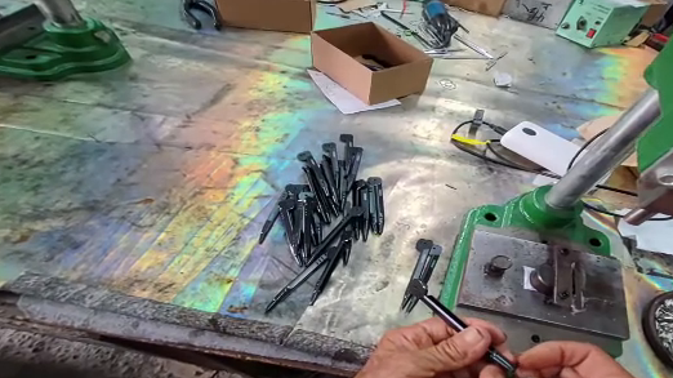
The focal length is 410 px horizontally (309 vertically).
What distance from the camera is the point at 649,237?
0.402m

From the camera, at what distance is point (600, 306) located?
0.319 m

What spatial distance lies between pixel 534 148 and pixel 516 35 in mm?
460

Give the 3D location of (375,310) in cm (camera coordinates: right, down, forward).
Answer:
(3.7, 15.1, 37.4)

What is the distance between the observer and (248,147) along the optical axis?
1.726 ft

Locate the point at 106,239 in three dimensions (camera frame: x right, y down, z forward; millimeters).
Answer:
(-212, 65, 433)

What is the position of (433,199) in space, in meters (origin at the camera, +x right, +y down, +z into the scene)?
(0.116, 0.016, 0.468)

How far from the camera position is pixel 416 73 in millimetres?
590

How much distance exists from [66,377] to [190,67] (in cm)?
77.8

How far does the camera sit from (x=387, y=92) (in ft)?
1.976

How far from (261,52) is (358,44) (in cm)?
15.1

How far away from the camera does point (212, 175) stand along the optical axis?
19.41 inches

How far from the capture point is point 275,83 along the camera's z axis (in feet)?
2.036

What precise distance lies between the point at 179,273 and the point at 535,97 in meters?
0.606

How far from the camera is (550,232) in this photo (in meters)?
0.397

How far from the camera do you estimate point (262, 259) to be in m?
0.411

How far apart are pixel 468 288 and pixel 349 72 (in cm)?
42.1
